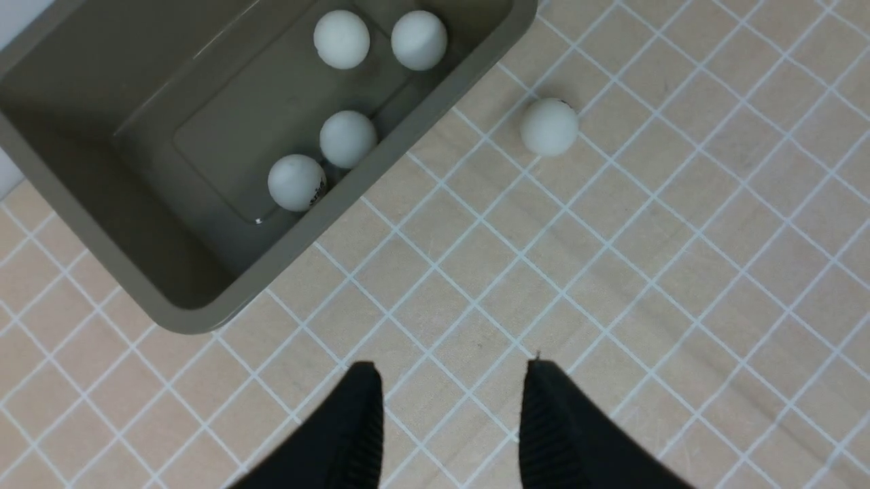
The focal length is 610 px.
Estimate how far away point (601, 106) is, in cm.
45.5
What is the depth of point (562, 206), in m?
0.444
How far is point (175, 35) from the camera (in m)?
0.436
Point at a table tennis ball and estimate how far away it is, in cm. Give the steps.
Location: (342, 39)
Opposite edges: (314, 39), (370, 39)
Span in pixels = 370 - 314 = 56 px
Actual span ≈ 4.0 cm
Distance from the camera = focal length × actual span / span in pixels = 610 × 4.0 / 56 = 43.6 cm
